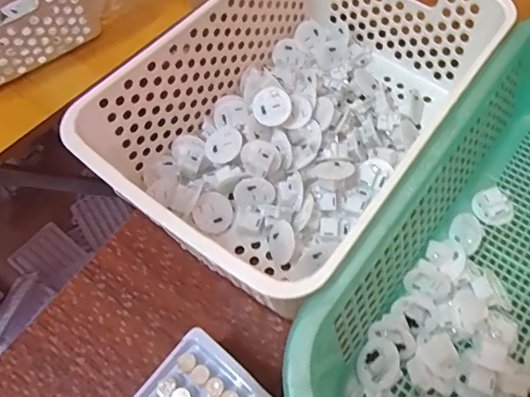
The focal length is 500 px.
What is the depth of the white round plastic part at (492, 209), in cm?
41.1
